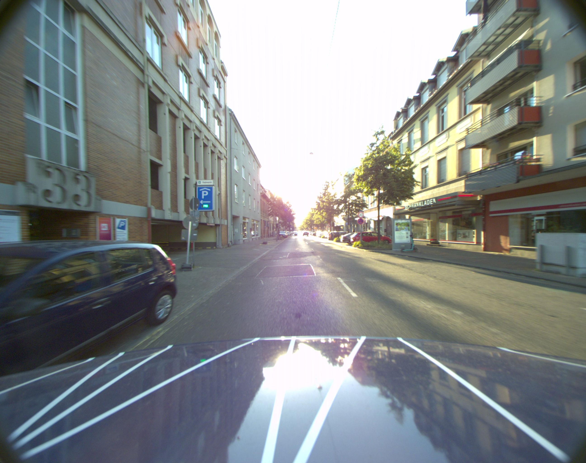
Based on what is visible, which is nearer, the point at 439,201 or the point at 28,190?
the point at 28,190

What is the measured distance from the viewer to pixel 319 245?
23.2m

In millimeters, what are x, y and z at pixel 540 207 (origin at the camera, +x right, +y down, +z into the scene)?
(12280, -1330, 10262)

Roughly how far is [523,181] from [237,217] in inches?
876

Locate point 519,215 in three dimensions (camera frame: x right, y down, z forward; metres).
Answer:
(12.31, -1.02, 11.26)

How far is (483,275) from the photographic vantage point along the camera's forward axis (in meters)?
7.80

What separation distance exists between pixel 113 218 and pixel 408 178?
19.0m

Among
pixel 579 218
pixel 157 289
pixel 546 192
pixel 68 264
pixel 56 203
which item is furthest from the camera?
pixel 579 218

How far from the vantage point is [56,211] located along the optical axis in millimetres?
5473

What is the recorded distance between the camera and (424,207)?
17747 mm

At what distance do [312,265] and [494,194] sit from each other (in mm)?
12552

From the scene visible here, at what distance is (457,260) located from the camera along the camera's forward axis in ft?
36.2

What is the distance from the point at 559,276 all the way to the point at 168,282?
11.6 meters

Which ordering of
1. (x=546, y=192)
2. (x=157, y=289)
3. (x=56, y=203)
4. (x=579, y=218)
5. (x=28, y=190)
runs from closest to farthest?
(x=157, y=289)
(x=28, y=190)
(x=56, y=203)
(x=546, y=192)
(x=579, y=218)

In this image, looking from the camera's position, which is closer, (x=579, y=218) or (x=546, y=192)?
(x=546, y=192)

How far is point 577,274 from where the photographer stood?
644 centimetres

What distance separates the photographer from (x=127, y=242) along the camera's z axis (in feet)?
26.3

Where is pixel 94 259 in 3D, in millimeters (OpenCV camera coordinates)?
(-2605, 335, 2682)

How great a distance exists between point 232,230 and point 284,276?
13.8 m

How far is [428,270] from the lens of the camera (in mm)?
8597

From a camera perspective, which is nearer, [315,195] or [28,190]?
[28,190]

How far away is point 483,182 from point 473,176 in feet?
2.90

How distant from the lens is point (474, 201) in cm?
1379
